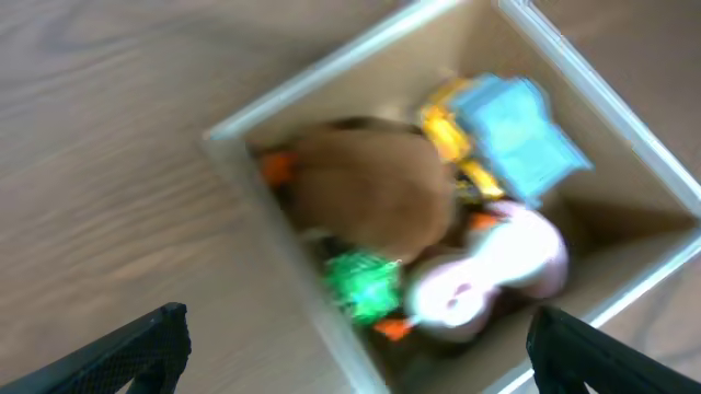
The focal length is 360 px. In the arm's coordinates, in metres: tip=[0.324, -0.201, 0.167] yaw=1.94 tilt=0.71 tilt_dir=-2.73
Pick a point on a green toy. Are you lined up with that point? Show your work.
Green toy: pixel (367, 281)
Where the gripper would land if it went straight down: (358, 304)
Error right in the image ≈ 0.006 m
Error up in the image ≈ 0.015 m
Image right, in the arm's axes = (cos(yaw), sin(yaw)) = (cos(1.94), sin(1.94)) = (-0.361, 0.933)
Image up, in the arm's axes = (-sin(yaw), cos(yaw)) = (-0.933, -0.361)
Move = error right × image right + error up × image up = 0.006 × (-0.361, 0.933) + 0.015 × (-0.933, -0.361) = (-0.016, 0.000) m
Target = tip + move = (0.324, -0.201) + (-0.016, 0.000) = (0.308, -0.201) m
Length of the move = √((-0.016)² + 0.000²) = 0.016 m
Lined up (within 0.02 m)? 0.016 < 0.02, so yes
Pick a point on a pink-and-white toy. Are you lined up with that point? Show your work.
Pink-and-white toy: pixel (494, 273)
Where the gripper would land if it went straight down: (358, 304)
Error right in the image ≈ 0.081 m
Error up in the image ≈ 0.019 m
Image right, in the arm's axes = (cos(yaw), sin(yaw)) = (cos(1.94), sin(1.94)) = (-0.361, 0.933)
Image up, in the arm's axes = (-sin(yaw), cos(yaw)) = (-0.933, -0.361)
Move = error right × image right + error up × image up = 0.081 × (-0.361, 0.933) + 0.019 × (-0.933, -0.361) = (-0.047, 0.069) m
Target = tip + move = (0.324, -0.201) + (-0.047, 0.069) = (0.277, -0.132) m
Length of the move = √((-0.047)² + 0.069²) = 0.083 m
Lined up (within 0.02 m)? 0.083 ≥ 0.02, so no
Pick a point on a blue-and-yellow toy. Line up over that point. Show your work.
Blue-and-yellow toy: pixel (509, 130)
Where the gripper would land if it went straight down: (358, 304)
Error right in the image ≈ 0.091 m
Error up in the image ≈ 0.102 m
Image right, in the arm's axes = (cos(yaw), sin(yaw)) = (cos(1.94), sin(1.94)) = (-0.361, 0.933)
Image up, in the arm's axes = (-sin(yaw), cos(yaw)) = (-0.933, -0.361)
Move = error right × image right + error up × image up = 0.091 × (-0.361, 0.933) + 0.102 × (-0.933, -0.361) = (-0.128, 0.048) m
Target = tip + move = (0.324, -0.201) + (-0.128, 0.048) = (0.196, -0.153) m
Length of the move = √((-0.128)² + 0.048²) = 0.137 m
Already lined up (within 0.02 m)? 0.137 ≥ 0.02, so no
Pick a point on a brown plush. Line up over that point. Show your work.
Brown plush: pixel (372, 192)
Where the gripper would land if it went straight down: (358, 304)
Error right in the image ≈ 0.009 m
Error up in the image ≈ 0.061 m
Image right, in the arm's axes = (cos(yaw), sin(yaw)) = (cos(1.94), sin(1.94)) = (-0.361, 0.933)
Image up, in the arm's axes = (-sin(yaw), cos(yaw)) = (-0.933, -0.361)
Move = error right × image right + error up × image up = 0.009 × (-0.361, 0.933) + 0.061 × (-0.933, -0.361) = (-0.060, -0.014) m
Target = tip + move = (0.324, -0.201) + (-0.060, -0.014) = (0.264, -0.215) m
Length of the move = √((-0.060)² + (-0.014)²) = 0.062 m
Already lined up (within 0.02 m)? 0.062 ≥ 0.02, so no
